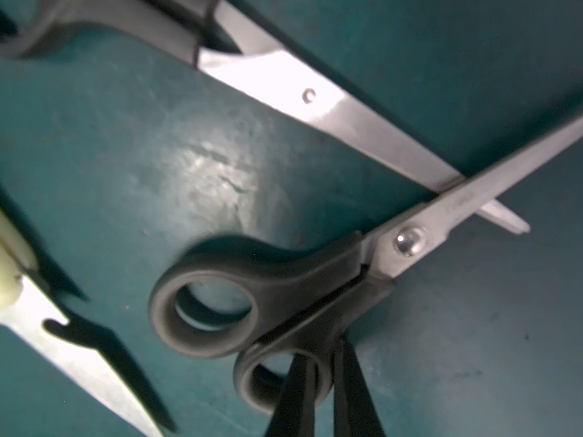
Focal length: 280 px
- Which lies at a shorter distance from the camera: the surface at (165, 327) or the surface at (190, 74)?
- The surface at (190, 74).
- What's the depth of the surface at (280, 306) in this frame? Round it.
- 3 inches.
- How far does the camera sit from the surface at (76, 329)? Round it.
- 4 inches.
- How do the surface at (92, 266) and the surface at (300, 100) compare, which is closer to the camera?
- The surface at (300, 100).
